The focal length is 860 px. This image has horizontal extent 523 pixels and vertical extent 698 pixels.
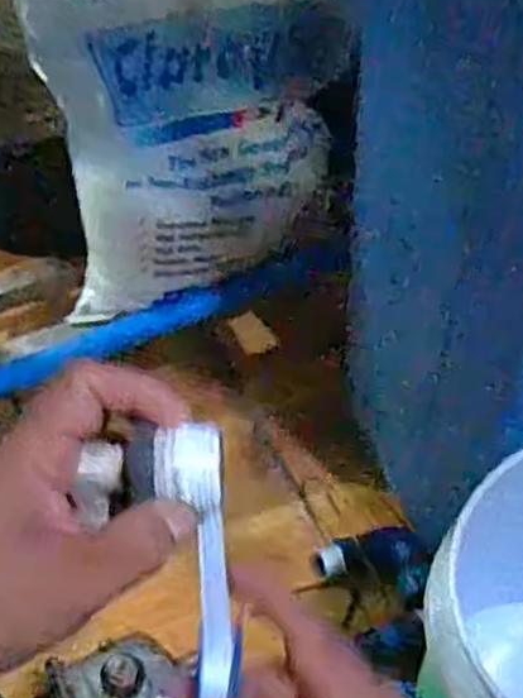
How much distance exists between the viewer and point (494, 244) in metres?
0.90

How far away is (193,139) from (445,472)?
1.396 ft

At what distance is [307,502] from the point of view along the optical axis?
1.01 m

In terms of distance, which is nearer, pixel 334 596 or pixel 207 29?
pixel 207 29

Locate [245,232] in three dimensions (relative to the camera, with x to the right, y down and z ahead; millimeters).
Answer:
(-17, -116, 928)

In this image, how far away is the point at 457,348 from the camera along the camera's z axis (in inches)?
36.39

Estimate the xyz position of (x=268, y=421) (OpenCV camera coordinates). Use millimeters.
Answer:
(9, 93, 1069)

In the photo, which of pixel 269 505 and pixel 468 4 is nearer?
pixel 468 4

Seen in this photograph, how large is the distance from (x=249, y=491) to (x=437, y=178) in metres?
0.41

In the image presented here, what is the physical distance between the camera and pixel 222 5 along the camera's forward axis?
2.702 feet

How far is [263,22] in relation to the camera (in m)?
0.84

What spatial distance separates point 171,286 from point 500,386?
0.36m

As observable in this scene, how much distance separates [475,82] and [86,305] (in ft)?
1.48

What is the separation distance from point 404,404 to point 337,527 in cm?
16.1

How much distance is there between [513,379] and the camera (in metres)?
0.90

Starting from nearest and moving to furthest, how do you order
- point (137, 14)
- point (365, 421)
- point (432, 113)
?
point (137, 14), point (432, 113), point (365, 421)

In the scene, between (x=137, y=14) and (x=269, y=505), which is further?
(x=269, y=505)

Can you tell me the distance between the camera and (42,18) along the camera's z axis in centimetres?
76.8

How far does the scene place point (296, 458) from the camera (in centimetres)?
103.8

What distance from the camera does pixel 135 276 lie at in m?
0.93

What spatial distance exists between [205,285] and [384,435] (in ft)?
0.85

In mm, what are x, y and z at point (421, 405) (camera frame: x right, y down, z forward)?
(175, 64, 944)

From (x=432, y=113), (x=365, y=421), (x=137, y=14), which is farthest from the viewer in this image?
(x=365, y=421)
